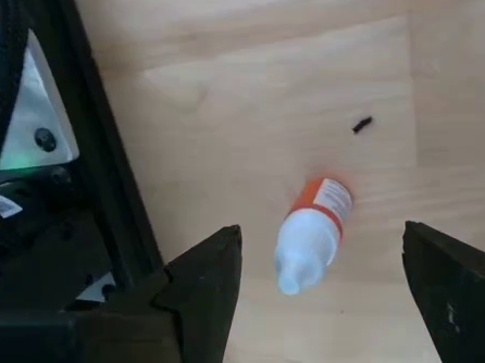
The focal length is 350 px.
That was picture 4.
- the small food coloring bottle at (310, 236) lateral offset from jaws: Left 0.3cm
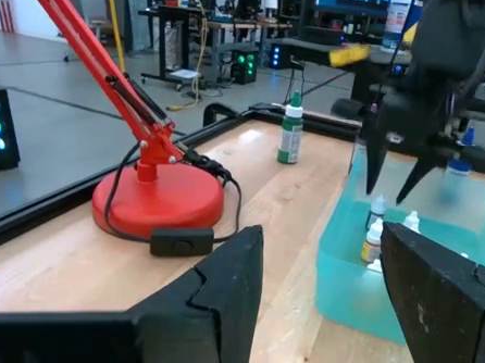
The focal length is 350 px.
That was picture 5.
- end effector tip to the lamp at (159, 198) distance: 32.8cm
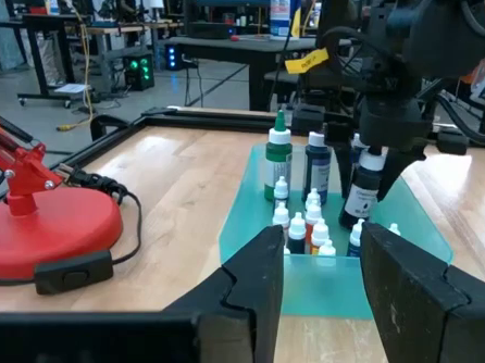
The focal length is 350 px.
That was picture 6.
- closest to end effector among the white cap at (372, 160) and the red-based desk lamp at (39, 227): The white cap
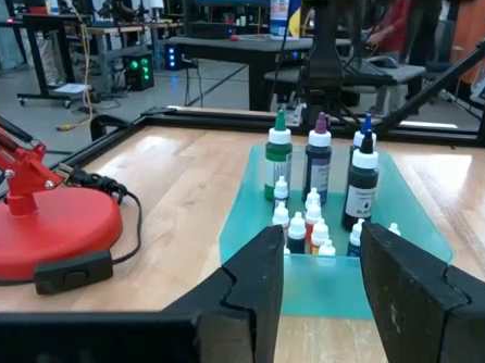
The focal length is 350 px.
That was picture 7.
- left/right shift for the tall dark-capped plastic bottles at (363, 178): Right 7.0cm
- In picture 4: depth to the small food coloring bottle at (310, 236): 11.1cm
